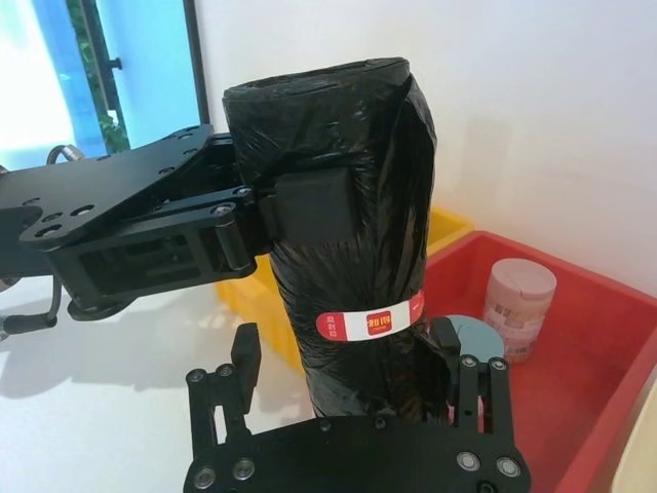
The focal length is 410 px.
Question: Between the red-and-white sticker at (373, 323) and the white-and-pink jar at (519, 303), which is further from where the shot was taken?
Answer: the white-and-pink jar

Question: distance camera the spot at (269, 160)
Answer: 0.099m

Question: How far into the scene is the grey round lid at (474, 344), counting from the camera?
Answer: 0.253m

Question: Which has the larger depth value, the spot at (56, 467) or the spot at (168, 369)?
Answer: the spot at (168, 369)

Question: If you stretched a string from the spot at (422, 125) straight to the white-and-pink jar at (519, 303), how long would it be?
Answer: 0.258m

Question: distance from the red-and-white sticker at (373, 323) to the grey round lid at (474, 344)?
Answer: 0.162m

Question: What's the additional depth of the spot at (547, 210) compared with the spot at (422, 125)?
Answer: 0.318m

Question: I want to know how far the spot at (180, 59) is from the camera.
Answer: 0.911m

